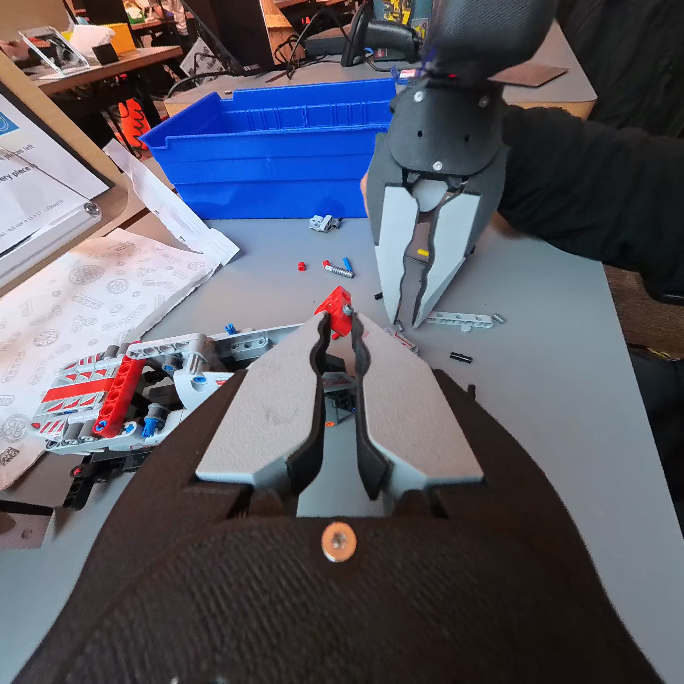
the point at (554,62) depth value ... 20.5 inches
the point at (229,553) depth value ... 1.9 inches
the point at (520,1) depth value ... 4.0 inches
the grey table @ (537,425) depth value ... 7.5 inches
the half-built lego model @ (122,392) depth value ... 5.8 inches
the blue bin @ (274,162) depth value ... 12.8 inches
